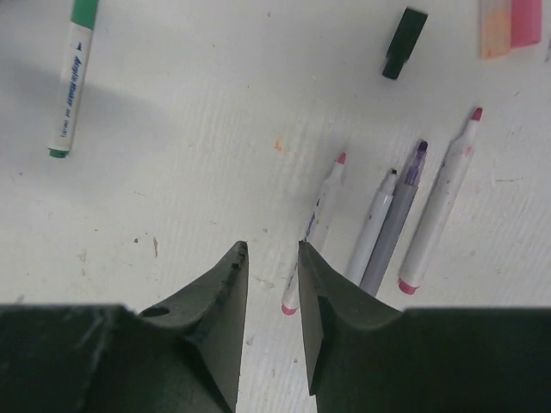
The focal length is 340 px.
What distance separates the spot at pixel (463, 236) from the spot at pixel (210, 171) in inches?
~6.4in

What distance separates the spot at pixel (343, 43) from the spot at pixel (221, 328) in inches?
~6.9in

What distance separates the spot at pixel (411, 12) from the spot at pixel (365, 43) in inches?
~1.1in

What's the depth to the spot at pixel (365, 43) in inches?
~7.4in

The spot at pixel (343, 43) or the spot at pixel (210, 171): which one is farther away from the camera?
The spot at pixel (210, 171)

